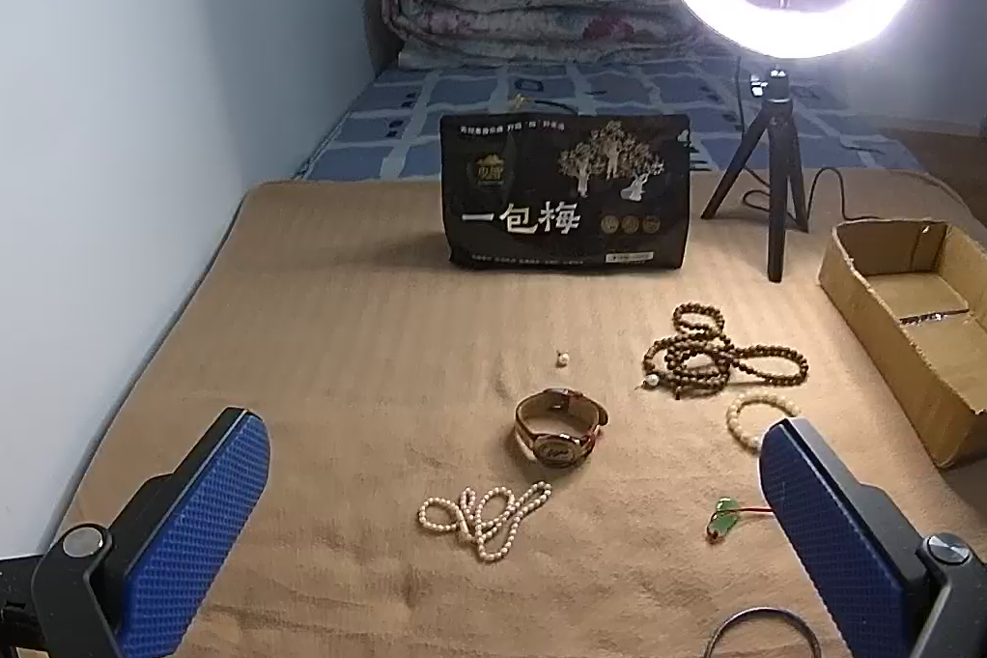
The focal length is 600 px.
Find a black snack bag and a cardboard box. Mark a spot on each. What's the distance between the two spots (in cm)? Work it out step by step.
Black snack bag: pixel (535, 190), depth ≈ 55.8 cm
Cardboard box: pixel (975, 360), depth ≈ 40.9 cm
Difference across the image ≈ 42.6 cm
Depth difference = 55.8 - 40.9 = 14.9 cm
Straight-line distance = √(difference across the image² + depth difference²) = √(42.6² + 14.9²) = 45.1 cm
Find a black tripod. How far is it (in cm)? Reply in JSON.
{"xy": [776, 107], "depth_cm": 52.9}
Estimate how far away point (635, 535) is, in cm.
33.0
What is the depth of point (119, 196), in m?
0.452
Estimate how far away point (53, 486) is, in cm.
33.3
